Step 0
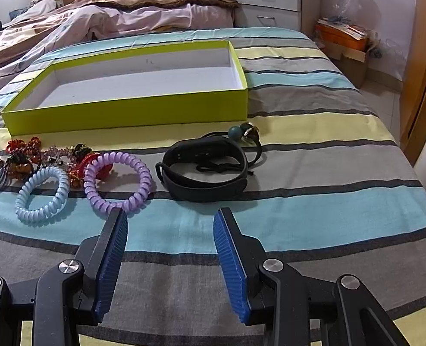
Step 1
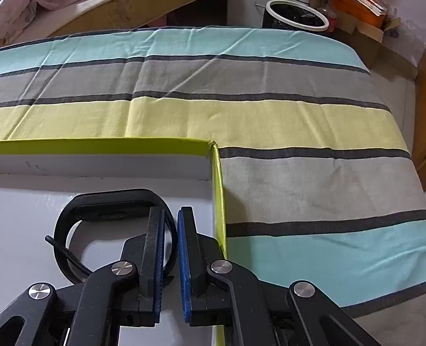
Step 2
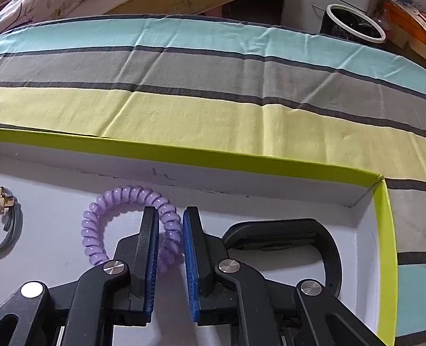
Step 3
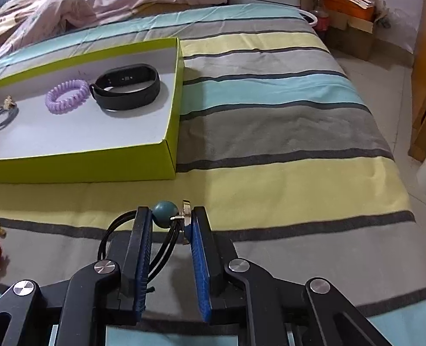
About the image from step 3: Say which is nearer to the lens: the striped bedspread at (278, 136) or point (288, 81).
The striped bedspread at (278, 136)
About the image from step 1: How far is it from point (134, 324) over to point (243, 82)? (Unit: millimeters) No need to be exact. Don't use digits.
One hundred eighty-six millimetres
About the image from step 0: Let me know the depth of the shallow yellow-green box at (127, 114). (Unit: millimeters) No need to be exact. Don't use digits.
Two hundred forty millimetres
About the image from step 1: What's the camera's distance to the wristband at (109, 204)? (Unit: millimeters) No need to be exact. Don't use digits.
One hundred twenty-six millimetres
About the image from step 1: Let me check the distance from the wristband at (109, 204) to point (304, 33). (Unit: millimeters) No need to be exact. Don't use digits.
Two hundred fifty-six millimetres
